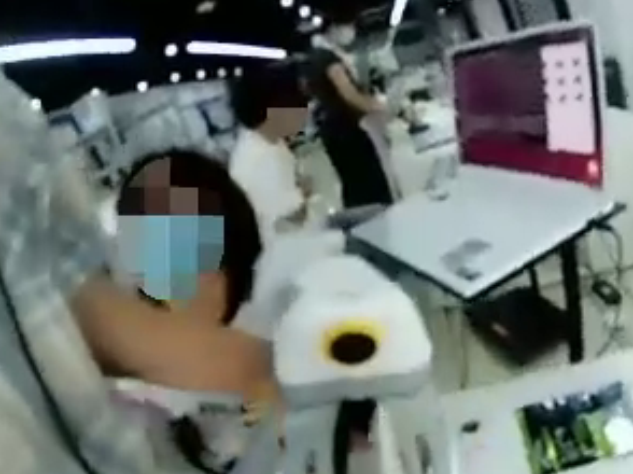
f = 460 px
Q: Compare pixel (541, 401) with pixel (50, 70): which one is closer to the camera?
A: pixel (541, 401)
Q: Compare pixel (547, 186) with pixel (382, 229): which one is closer to the camera?
A: pixel (547, 186)
Q: Compare pixel (560, 162) with pixel (474, 455): which one is closer to the camera?
A: pixel (474, 455)
Q: distance pixel (382, 229) and pixel (586, 132)
A: 13.6 inches
